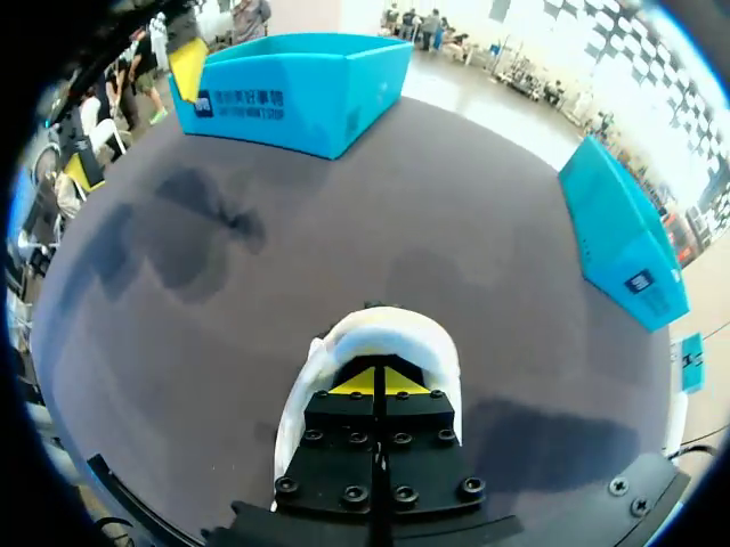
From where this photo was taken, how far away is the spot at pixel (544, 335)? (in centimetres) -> 22.6cm.
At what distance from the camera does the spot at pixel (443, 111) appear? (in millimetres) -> 425mm.
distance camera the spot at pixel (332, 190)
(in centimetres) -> 25.8cm.
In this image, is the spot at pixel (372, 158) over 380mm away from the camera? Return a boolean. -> False
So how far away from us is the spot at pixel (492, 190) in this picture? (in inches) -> 12.4in.
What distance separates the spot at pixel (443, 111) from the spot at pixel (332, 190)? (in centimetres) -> 37.4cm.
